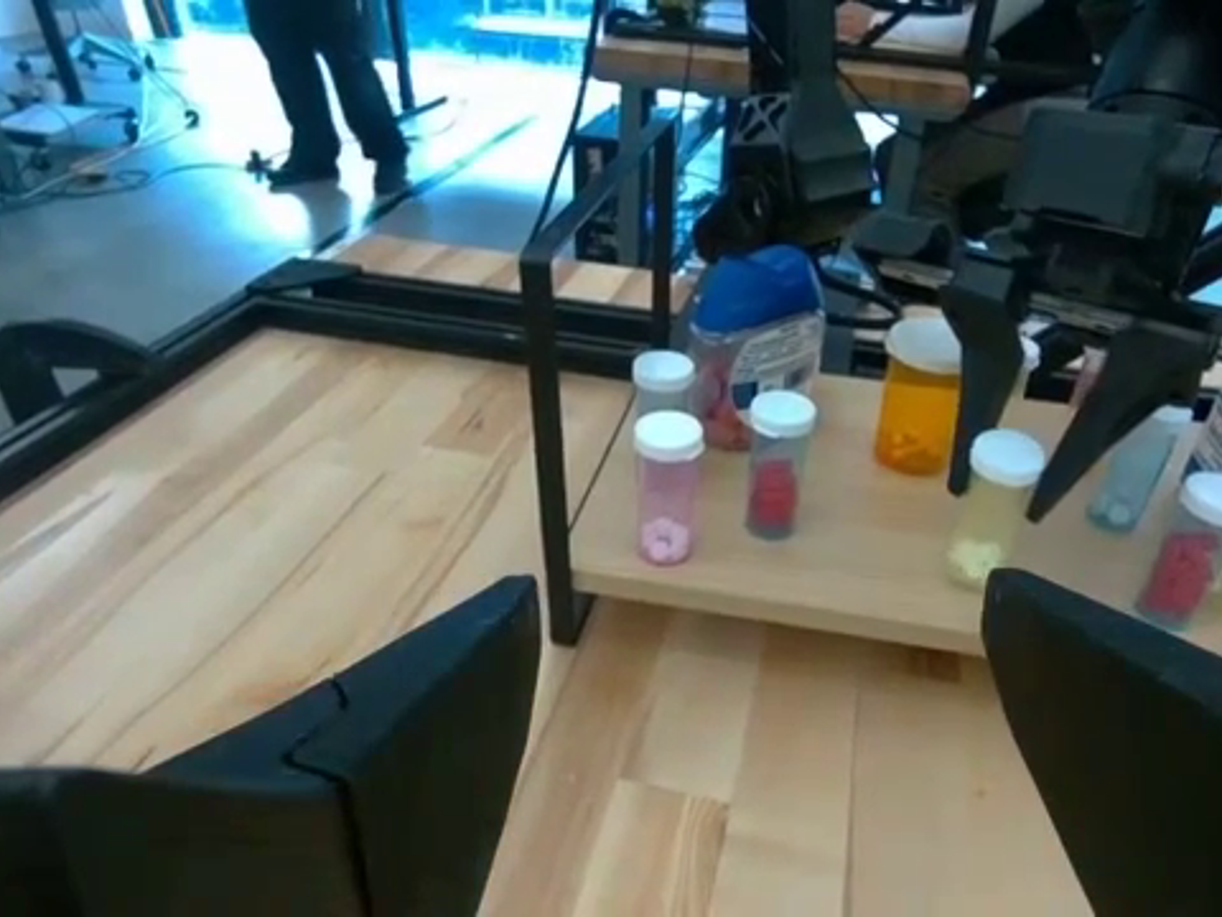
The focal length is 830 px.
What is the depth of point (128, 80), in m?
3.874
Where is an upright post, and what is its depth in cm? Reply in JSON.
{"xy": [546, 383], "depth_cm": 29.2}
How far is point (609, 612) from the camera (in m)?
0.385
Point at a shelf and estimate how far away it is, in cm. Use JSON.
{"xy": [831, 579], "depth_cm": 34.4}
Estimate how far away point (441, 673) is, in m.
0.075
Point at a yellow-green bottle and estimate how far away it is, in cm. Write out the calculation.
Position in the image: (983, 541)
Endpoints: (959, 582), (1017, 429)
Size in pixels = √((1017 - 959)² + (582 - 429)²) = 164 px
True size ≈ 6.8 cm
Depth = focal length × true size / size in pixels = 830 × 6.8 / 164 = 34.4 cm
